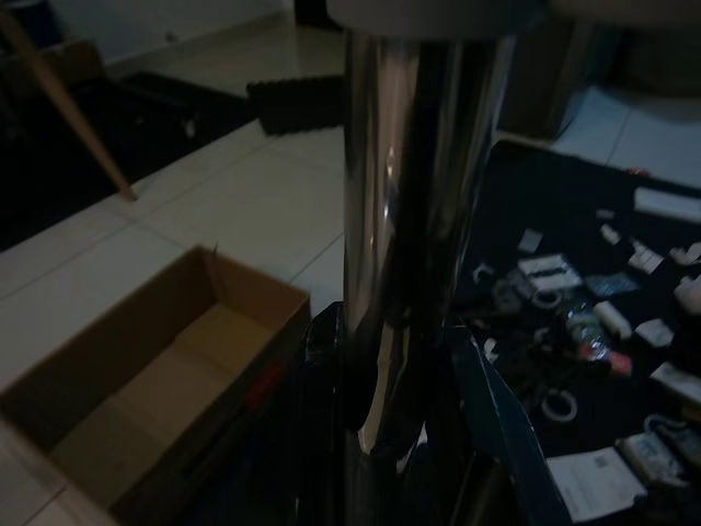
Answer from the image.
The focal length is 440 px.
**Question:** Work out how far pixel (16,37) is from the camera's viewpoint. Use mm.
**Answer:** Roughly 976 millimetres

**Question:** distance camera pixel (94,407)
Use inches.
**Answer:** Roughly 31.4 inches

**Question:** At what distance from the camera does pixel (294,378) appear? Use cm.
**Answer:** Roughly 7.7 centimetres

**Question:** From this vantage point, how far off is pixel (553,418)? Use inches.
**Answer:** Roughly 31.7 inches

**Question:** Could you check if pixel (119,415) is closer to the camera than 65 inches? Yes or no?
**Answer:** Yes

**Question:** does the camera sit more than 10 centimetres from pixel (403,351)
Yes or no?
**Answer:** No

